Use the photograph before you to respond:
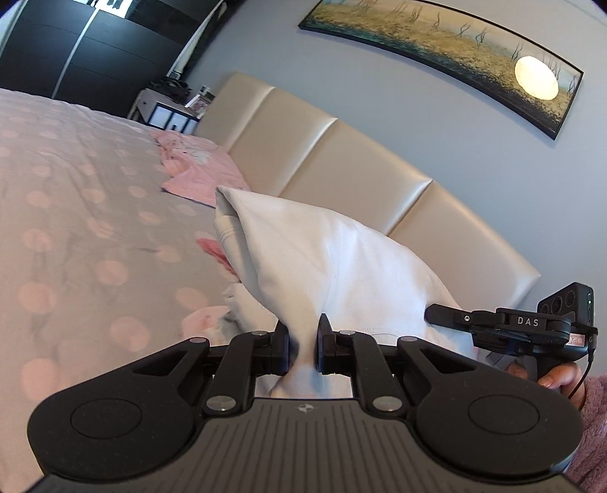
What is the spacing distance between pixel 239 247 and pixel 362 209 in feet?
2.792

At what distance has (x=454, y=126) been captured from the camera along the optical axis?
864mm

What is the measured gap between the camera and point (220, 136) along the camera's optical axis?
1421 millimetres

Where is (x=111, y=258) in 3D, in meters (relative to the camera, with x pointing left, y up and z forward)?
(0.400, -0.011, 0.482)

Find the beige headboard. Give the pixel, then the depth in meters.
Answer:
[342,159], 1.014 meters

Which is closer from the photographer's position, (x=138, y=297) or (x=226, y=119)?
(x=138, y=297)

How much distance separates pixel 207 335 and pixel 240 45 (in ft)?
6.740

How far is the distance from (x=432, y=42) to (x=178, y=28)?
6.427ft

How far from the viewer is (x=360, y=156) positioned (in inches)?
38.26

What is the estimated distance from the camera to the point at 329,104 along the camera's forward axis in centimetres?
116.1

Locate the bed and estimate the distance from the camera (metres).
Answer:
(76, 212), 0.491 metres

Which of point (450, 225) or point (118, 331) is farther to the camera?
point (450, 225)

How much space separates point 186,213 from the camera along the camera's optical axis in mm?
834

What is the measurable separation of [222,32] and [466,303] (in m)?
2.612

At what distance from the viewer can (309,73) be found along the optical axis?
123.9 centimetres

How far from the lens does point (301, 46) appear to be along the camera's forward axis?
1.292 metres

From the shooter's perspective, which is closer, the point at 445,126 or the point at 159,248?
the point at 159,248

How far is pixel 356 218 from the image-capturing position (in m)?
0.966

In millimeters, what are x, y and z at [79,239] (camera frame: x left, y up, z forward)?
(471, 27, 447)
